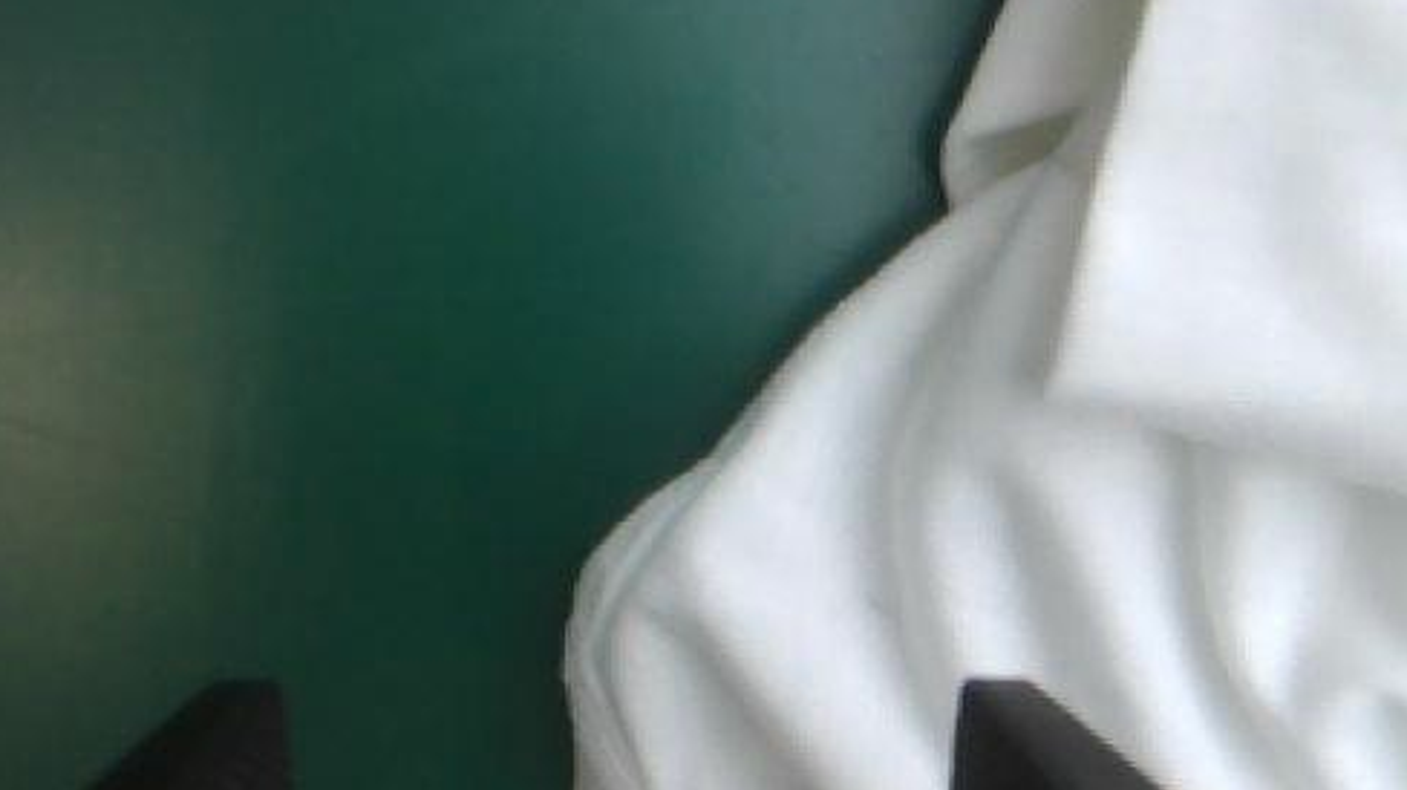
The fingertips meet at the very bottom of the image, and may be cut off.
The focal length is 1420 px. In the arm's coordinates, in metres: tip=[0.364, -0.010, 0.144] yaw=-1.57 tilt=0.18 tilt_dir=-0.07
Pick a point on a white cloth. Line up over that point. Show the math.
White cloth: at (1177, 439)
Spot straight below the gripper: (621, 577)
Offset right in the picture ≈ 0.067 m
Offset up in the picture ≈ 0.015 m
Picture right, in the arm's axes = (cos(yaw), sin(yaw)) = (cos(-1.57), sin(-1.57)) = (0.001, -1.000)
Picture up, in the arm's axes = (-sin(yaw), cos(yaw)) = (1.000, 0.001)
Move = offset right × picture right + offset up × picture up = 0.067 × (0.001, -1.000) + 0.015 × (1.000, 0.001) = (0.015, -0.067) m
New position = tip + move = (0.364, -0.010) + (0.015, -0.067) = (0.379, -0.077) m
Length of the move = √(0.015² + (-0.067)²) = 0.069 m
Lined up already (within 0.02 m)? 0.069 ≥ 0.02, so no
